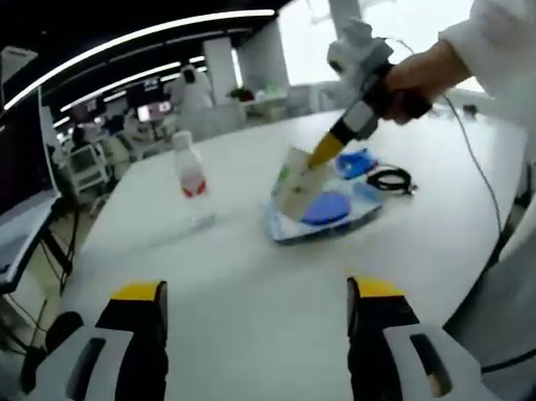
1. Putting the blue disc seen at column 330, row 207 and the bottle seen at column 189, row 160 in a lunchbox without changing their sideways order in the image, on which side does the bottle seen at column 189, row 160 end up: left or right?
Left.
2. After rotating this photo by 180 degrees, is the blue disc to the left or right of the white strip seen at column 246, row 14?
Left.
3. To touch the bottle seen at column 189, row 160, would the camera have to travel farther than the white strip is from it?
No.
